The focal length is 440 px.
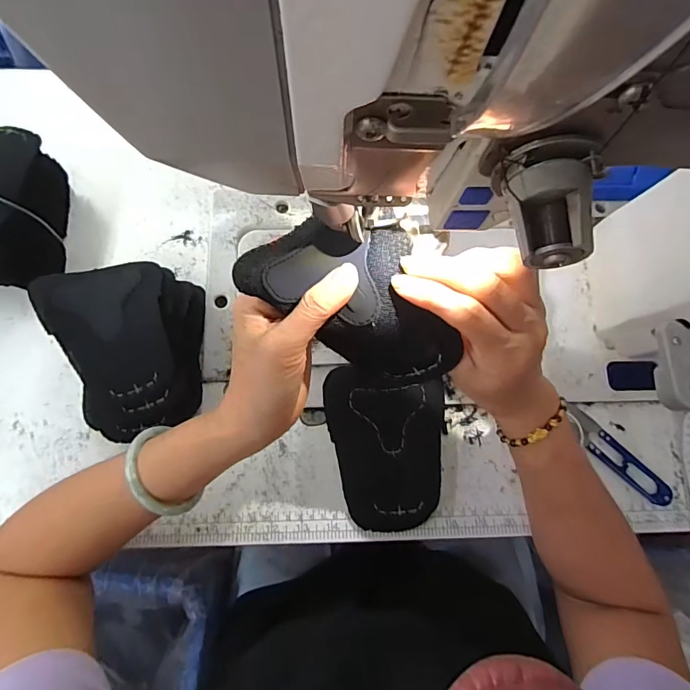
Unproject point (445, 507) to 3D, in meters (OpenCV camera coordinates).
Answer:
(0.089, 0.143, 0.391)

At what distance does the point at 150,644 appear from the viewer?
0.587 meters

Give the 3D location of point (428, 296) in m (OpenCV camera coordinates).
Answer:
(0.045, -0.026, 0.238)

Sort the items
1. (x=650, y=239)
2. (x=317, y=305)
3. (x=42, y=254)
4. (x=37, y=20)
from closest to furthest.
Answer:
(x=37, y=20), (x=317, y=305), (x=650, y=239), (x=42, y=254)

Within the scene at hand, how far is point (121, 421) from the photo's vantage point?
0.376 meters

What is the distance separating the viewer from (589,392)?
1.393ft

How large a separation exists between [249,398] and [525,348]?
0.155 meters

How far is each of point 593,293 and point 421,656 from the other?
0.370 metres

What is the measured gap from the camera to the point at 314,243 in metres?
0.255

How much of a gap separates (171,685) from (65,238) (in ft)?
1.624

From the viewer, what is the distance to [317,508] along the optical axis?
1.271 ft

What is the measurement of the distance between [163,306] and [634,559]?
16.64 inches

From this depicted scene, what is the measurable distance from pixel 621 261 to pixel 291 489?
0.367 metres

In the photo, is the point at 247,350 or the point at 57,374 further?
the point at 57,374

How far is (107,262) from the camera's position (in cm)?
45.6

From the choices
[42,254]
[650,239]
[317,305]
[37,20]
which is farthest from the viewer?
[42,254]

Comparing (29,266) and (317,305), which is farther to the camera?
(29,266)

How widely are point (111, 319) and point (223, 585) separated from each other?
39.9cm

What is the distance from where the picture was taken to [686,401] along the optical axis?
0.331 meters

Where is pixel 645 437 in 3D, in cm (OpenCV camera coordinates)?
(28.1, 8.7, 41.5)

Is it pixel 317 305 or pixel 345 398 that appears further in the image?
pixel 345 398

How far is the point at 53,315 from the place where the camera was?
1.203 ft

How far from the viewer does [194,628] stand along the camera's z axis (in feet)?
1.642
